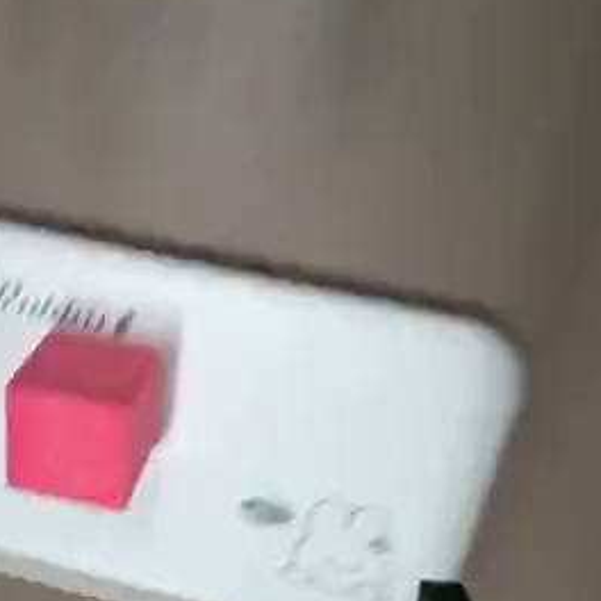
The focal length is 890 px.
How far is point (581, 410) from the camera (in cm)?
42.5
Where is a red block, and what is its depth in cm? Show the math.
Location: (85, 397)
Opposite edges: (65, 496), (99, 338)
Apparent span = √((99 - 65)² + (496 - 338)²) = 162 px
Real span ≈ 8.0 cm
Distance from the camera = focal length × real span / apparent span = 890 × 8.0 / 162 = 44.0 cm
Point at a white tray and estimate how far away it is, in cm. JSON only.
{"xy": [319, 472], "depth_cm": 46.6}
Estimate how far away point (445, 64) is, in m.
0.38
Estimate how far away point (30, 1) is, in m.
0.40
